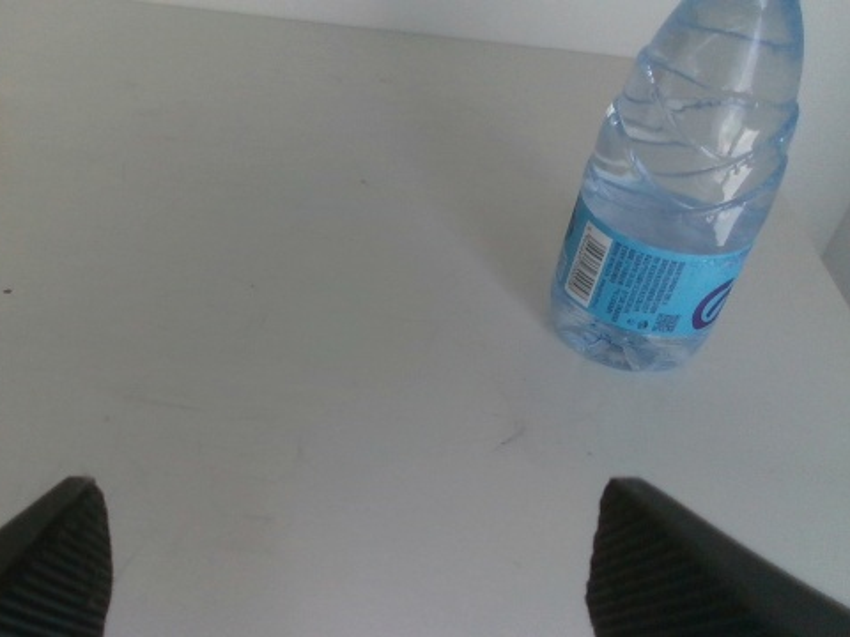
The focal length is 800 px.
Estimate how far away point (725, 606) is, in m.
0.085
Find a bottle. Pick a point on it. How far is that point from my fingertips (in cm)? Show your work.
Where the fingertips would meet: pixel (358, 530), depth ≈ 11.9 cm
Bottle: pixel (686, 168), depth ≈ 26.5 cm
Forward = object depth - fingertip depth = 26.5 - 11.9 = 14.6 cm
Right of the fingertips ≈ 11.6 cm
Down from the fingertips ≈ -8.1 cm
Total distance = √(forward² + right² + down²) = √(14.6² + 11.6² + (-8.1)²) = 20.3 cm
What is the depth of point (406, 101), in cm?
49.9
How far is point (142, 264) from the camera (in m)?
0.350
